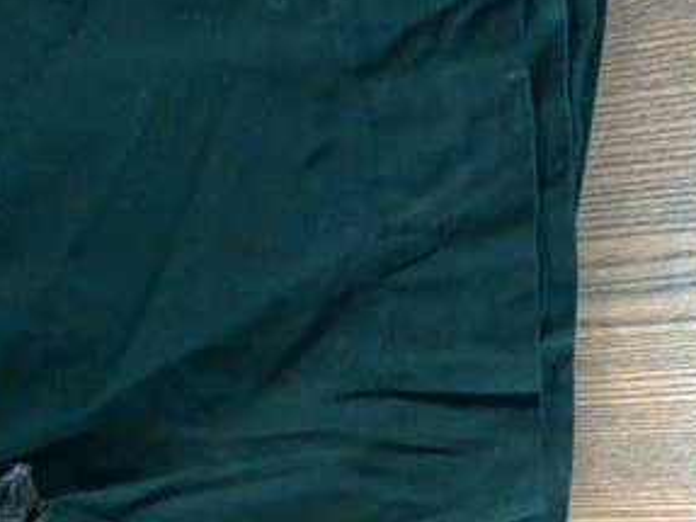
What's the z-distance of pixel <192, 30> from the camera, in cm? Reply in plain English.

From the viewpoint of this photo, pixel <192, 30> is 23.4 centimeters away.

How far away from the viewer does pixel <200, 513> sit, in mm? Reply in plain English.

The estimated depth of pixel <200, 513> from the camera is 312 millimeters.

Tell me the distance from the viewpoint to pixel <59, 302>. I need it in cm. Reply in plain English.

The range from the camera to pixel <59, 302> is 29.5 centimeters.

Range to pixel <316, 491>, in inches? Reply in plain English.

The z-distance from the camera to pixel <316, 491> is 11.5 inches.

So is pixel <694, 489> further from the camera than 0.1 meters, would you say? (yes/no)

Yes

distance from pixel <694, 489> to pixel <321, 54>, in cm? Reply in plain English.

The real-world distance between pixel <694, 489> and pixel <321, 54> is approximately 17.9 centimeters.

